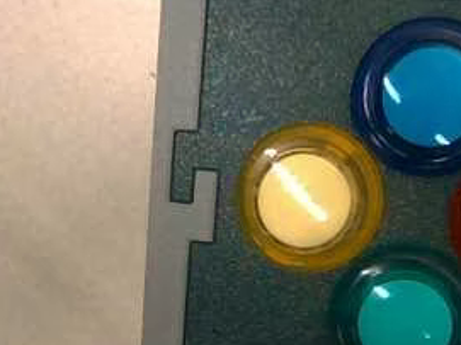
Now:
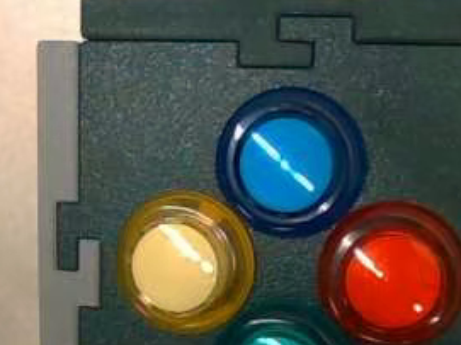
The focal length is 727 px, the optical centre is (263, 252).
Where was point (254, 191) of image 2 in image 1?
[388, 124]
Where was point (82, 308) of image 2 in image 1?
[194, 243]
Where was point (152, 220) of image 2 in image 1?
[277, 151]
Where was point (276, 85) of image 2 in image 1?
[421, 14]
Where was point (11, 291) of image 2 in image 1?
[76, 239]
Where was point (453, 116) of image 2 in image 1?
out of view
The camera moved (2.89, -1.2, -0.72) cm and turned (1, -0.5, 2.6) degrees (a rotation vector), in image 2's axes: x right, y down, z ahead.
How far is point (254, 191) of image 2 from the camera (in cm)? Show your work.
Same point in image 1: (388, 124)
Lens distortion: small
Without the rotation = (388, 124) rotated by (-1, 0.5, -2.6) degrees = (389, 131)
Disparity in x = 389 - 254 = 135 px
Pixels from centre = 389 - 263 = 126 px
Depth = (focal length · move right - pixels from centre · move ahead) / disparity = (727 · 2.89 - 126 · (-0.72)) / 135 = (2101.03 - (-90.72)) / 135 = 2191.75 / 135 = 16.2 cm
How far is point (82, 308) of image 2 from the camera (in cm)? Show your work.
Same point in image 1: (194, 243)
Lens distortion: small
Without the rotation = (194, 243) rotated by (-1, 0.5, -2.6) degrees = (200, 259)
Disparity in x = 200 - 82 = 118 px
Pixels from centre = 200 - 263 = -63 px
Depth = (focal length · move right - pixels from centre · move ahead) / disparity = (727 · 2.89 - (-63) · (-0.72)) / 118 = (2101.03 - 45.36) / 118 = 2055.67 / 118 = 17.4 cm
